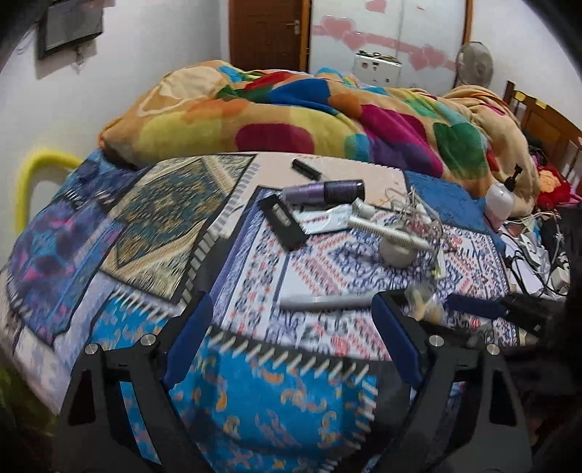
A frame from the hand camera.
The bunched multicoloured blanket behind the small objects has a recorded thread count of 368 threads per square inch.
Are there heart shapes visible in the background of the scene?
Yes, there are.

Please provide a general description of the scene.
Several small objects, including a dark cylinder and a small dark block, lie on a patterned cloth in an indoor room. A bunched, multicoloured blanket rests behind them, with a door and furniture further back. Dark gripper parts are visible along the lower edge of the view.

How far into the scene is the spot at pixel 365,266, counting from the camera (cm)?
19.4 centimeters

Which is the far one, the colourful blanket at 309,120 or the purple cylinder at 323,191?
the colourful blanket

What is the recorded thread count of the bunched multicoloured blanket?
The recorded thread count of the blanket is 368 threads per square inch.

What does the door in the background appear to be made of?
It appears to be wood.

